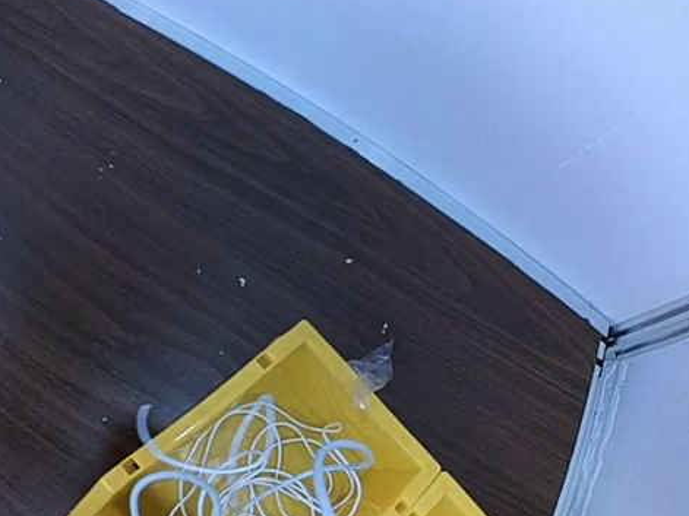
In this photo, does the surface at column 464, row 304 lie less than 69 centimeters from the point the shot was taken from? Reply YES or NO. YES.
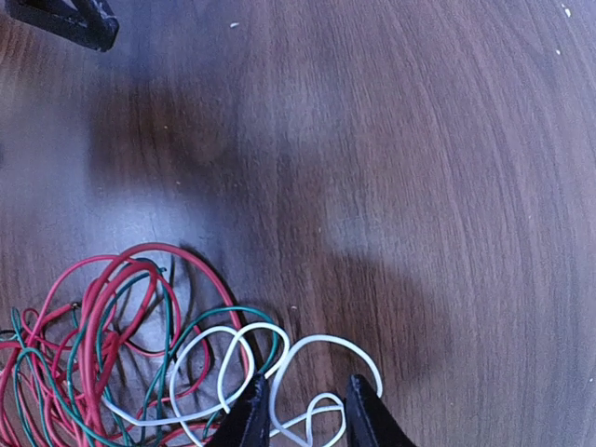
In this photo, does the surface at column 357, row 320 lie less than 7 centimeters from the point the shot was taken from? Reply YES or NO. NO.
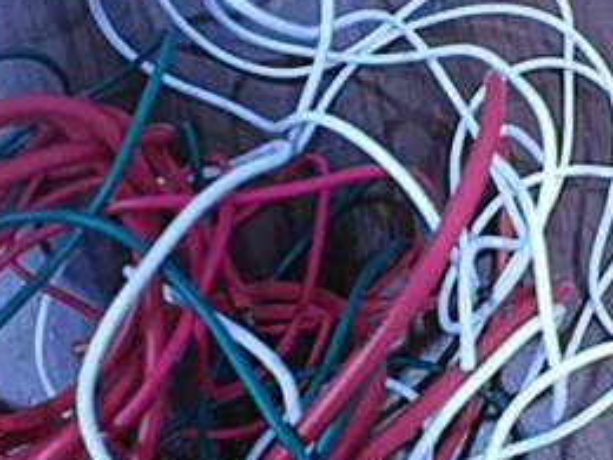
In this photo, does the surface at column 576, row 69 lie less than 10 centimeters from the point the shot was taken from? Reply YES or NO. NO.
